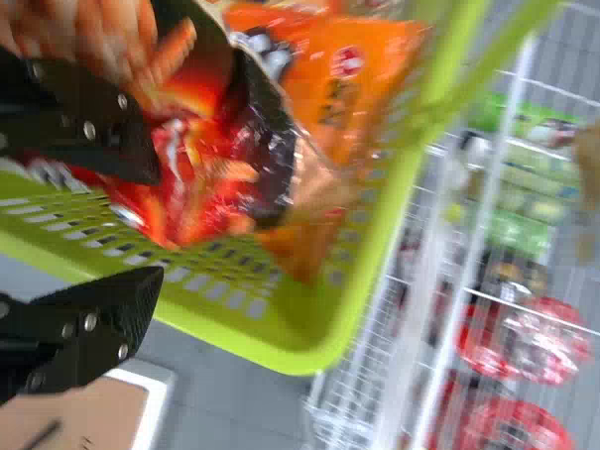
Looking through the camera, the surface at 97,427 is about 83 cm away.
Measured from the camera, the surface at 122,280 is 15 cm away.
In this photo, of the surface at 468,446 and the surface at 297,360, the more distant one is the surface at 468,446.
